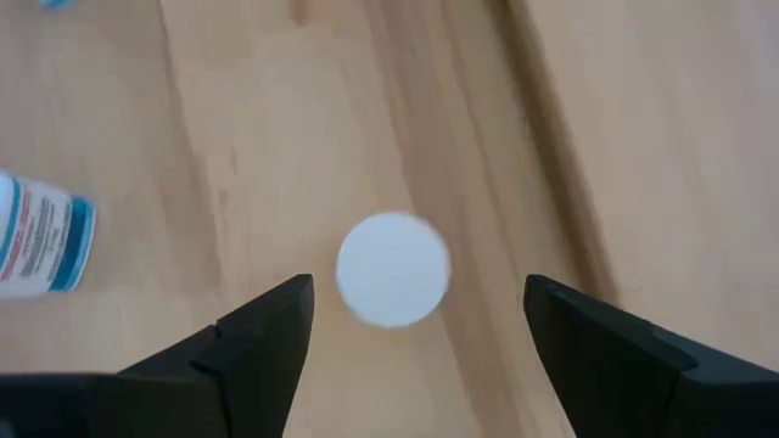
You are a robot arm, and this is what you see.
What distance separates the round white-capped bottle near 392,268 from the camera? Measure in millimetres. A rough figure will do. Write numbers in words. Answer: One hundred fifty-three millimetres.
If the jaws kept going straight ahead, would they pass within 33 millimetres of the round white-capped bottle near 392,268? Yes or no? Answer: Yes.
